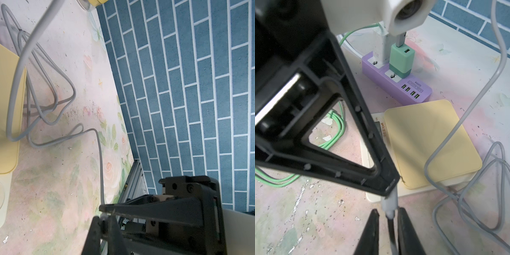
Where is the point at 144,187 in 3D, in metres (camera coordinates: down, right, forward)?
(0.272, 0.077, 0.692)

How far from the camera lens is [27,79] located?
188mm

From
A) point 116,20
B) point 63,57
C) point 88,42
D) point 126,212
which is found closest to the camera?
point 126,212

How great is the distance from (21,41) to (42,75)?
47 millimetres

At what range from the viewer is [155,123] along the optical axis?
0.596 meters

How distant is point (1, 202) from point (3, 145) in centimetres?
5.5

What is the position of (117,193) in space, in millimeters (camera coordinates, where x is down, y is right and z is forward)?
(186, -31, 420)

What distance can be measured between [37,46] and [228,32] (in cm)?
49.4

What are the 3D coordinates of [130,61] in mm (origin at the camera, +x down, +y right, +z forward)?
(-219, 5, 536)

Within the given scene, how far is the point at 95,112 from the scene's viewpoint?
36.0 centimetres

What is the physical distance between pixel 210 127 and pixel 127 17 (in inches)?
17.51

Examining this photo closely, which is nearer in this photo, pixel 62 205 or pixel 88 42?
pixel 62 205

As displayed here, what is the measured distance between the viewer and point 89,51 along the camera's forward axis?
37.9 cm

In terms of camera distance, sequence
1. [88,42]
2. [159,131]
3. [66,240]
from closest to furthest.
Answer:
1. [66,240]
2. [88,42]
3. [159,131]

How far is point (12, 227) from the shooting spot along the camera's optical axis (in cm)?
14.1

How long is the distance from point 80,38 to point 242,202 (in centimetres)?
77.7

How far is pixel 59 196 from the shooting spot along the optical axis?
0.213 meters

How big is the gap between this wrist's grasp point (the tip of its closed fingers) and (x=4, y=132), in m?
0.125

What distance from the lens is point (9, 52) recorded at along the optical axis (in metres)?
0.140

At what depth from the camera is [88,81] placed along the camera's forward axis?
35.1 centimetres

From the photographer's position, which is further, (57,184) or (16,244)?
(57,184)

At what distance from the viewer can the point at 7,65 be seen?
0.446 ft

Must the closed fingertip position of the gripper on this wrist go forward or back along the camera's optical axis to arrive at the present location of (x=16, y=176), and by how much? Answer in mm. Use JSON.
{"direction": "forward", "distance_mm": 62}

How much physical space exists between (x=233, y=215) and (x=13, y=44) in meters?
0.301

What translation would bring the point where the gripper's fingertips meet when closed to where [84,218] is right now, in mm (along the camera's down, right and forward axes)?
(111, -69, 171)

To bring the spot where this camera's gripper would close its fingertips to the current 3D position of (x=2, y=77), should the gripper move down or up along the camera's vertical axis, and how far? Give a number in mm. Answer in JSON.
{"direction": "up", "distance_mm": 104}

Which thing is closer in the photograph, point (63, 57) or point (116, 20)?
point (63, 57)
